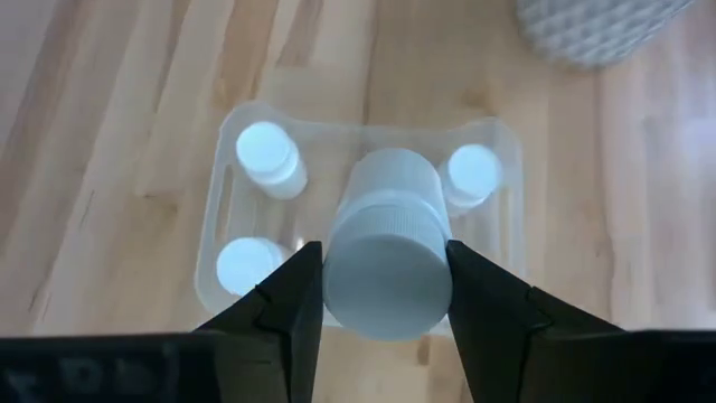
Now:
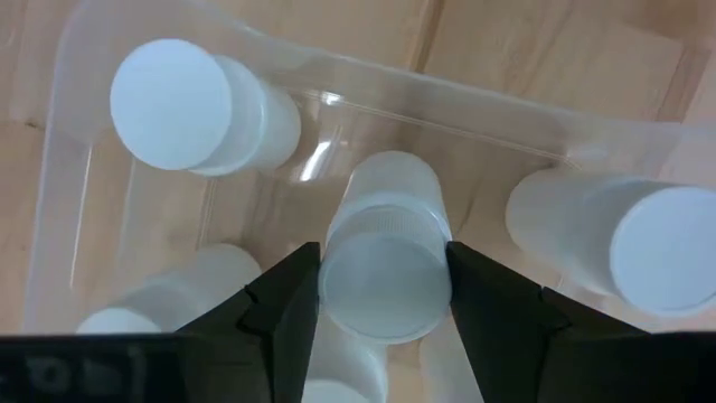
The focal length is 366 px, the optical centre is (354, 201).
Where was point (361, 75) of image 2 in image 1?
[335, 146]
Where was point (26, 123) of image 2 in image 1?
[143, 198]
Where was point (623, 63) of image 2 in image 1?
[460, 122]
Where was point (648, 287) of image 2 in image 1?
[469, 185]
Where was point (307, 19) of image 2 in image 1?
[303, 124]
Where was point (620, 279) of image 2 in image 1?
[457, 184]
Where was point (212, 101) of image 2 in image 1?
[280, 142]
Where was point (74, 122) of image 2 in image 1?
[173, 193]
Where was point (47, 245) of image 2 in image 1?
[151, 271]
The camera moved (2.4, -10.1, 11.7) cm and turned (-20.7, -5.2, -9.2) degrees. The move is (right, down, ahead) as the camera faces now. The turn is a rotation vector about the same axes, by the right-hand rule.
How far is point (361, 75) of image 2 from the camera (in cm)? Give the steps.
Match in image 1: (335, 146)
Lens distortion: small
Without the rotation = (335, 146) rotated by (20.7, 5.2, 9.2) degrees = (390, -3)
Shift in y = -3 - 75 = -78 px
Pixels from centre = -3 - 201 = -204 px
Depth = (focal length × move down - pixels from centre × move ahead) / shift = (366 × (-10.1) - (-204) × 11.7) / (-78) = (-3696.6 - (-2386.8)) / (-78) = -1309.8 / (-78) = 16.8 cm
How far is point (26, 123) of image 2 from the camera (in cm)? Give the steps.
Match in image 1: (143, 198)
Lens distortion: small
Without the rotation = (143, 198) rotated by (20.7, 5.2, 9.2) degrees = (183, 30)
Shift in x = 183 - 26 = 157 px
Pixels from centre = 183 - 354 = -171 px
Depth = (focal length × move right - pixels from centre × move ahead) / shift = (366 × 2.4 - (-171) × 11.7) / 157 = (878.4 - (-2000.7)) / 157 = 2879.1 / 157 = 18.3 cm
